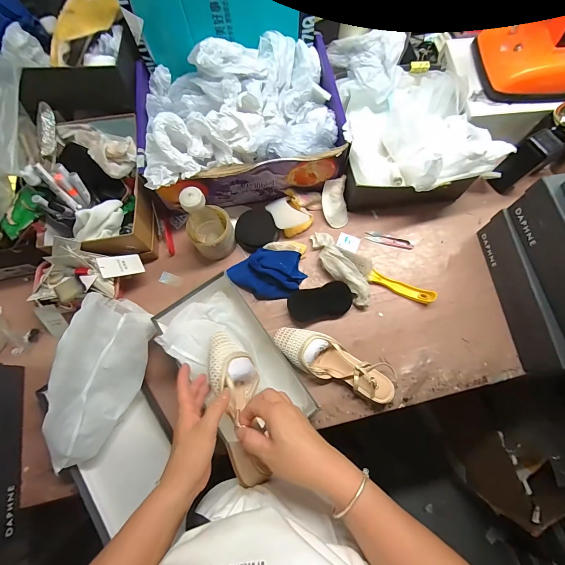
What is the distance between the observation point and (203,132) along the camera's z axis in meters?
0.58

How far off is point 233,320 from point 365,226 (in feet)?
1.16

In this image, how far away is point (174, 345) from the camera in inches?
20.29

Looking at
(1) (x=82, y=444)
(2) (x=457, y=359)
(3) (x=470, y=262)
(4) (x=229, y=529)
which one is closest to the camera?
(4) (x=229, y=529)

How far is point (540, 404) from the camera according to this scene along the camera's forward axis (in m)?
0.82

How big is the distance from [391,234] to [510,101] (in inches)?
13.88

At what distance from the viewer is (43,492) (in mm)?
549

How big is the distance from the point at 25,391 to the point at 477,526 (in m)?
1.40

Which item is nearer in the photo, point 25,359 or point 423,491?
point 25,359

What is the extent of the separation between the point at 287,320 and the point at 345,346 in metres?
0.13

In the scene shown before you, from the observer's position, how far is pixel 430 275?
0.64 meters

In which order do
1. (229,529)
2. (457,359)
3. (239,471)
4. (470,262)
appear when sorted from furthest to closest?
(470,262) → (457,359) → (239,471) → (229,529)

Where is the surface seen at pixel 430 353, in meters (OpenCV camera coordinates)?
(0.288, 0.138, 0.595)

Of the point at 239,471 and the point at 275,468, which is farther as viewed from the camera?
the point at 239,471

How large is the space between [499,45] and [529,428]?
92.3cm

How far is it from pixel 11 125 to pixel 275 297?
0.57 m

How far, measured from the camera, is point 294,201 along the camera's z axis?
65.8 cm

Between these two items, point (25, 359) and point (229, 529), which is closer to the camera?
point (229, 529)

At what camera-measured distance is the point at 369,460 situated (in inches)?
49.07

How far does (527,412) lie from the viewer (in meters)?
0.82

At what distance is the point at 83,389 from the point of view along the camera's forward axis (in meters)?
0.52

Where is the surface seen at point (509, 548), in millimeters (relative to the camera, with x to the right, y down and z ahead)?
(753, 884, 1016)

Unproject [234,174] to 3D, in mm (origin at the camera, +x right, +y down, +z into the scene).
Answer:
(-91, -203, 576)
